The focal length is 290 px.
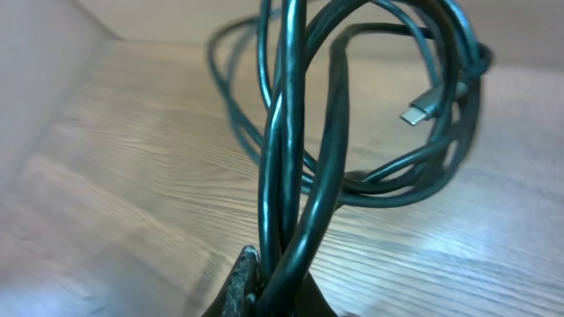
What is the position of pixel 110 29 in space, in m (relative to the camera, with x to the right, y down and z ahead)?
(-0.479, -0.362, 0.803)

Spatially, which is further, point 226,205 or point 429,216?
point 226,205

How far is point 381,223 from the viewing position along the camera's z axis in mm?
360

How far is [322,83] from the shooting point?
1.581ft

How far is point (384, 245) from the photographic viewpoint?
348 mm

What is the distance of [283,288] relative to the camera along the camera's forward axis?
0.06m

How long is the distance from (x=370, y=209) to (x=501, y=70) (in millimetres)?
254

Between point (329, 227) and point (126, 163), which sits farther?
point (126, 163)

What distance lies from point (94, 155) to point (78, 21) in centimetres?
42.0

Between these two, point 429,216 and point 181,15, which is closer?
point 429,216

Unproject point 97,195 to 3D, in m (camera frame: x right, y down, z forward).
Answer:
(-0.379, 0.081, 0.591)

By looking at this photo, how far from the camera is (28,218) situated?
65.2 centimetres

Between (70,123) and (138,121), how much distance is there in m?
0.26

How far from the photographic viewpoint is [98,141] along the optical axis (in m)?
0.67

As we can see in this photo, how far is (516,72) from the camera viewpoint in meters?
0.37

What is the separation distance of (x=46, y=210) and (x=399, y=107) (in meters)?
0.76

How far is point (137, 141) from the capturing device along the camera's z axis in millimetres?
609

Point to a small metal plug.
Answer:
(419, 110)
